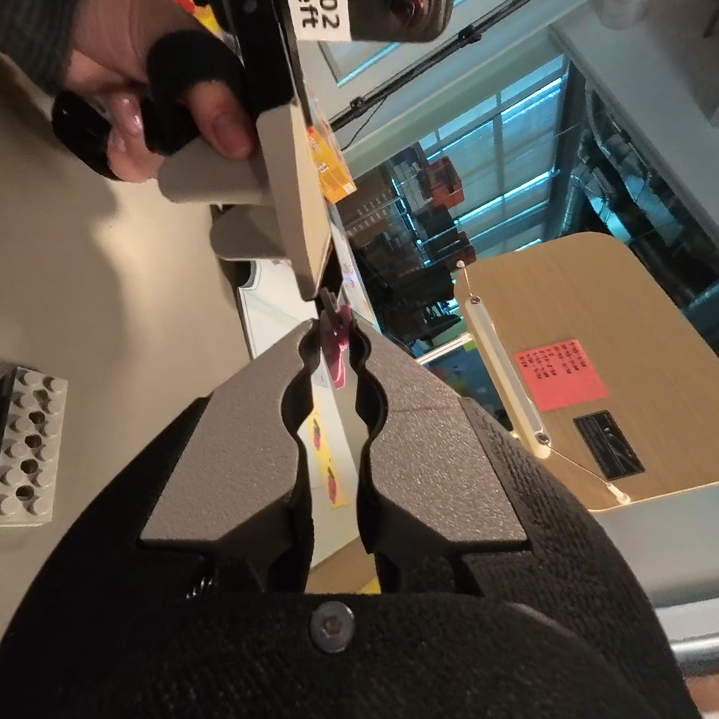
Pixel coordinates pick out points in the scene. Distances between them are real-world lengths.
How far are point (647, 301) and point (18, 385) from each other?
0.61m

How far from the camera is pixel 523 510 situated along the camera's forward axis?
71 mm

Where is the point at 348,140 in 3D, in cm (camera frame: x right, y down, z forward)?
(-12.5, -191.4, 339.9)

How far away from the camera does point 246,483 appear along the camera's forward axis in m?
0.07

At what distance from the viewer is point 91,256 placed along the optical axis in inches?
6.82

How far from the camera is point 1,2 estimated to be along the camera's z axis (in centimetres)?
13.3

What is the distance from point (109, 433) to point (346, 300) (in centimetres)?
47.3

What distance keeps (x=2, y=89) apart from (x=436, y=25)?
0.20 metres

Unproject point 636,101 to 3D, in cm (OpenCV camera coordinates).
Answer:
(188.3, -177.3, 280.0)

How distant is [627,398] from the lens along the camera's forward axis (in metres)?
0.45

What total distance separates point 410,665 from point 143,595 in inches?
1.54

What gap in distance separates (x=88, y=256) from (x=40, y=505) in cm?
11.5

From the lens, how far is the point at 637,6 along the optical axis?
2774 millimetres

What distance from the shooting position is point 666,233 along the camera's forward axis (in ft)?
11.38

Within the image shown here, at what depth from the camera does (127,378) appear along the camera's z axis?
0.17 m

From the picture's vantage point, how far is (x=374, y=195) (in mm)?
3885

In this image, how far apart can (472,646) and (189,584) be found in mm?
41

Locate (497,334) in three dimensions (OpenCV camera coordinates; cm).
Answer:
(17.2, -3.1, 50.9)
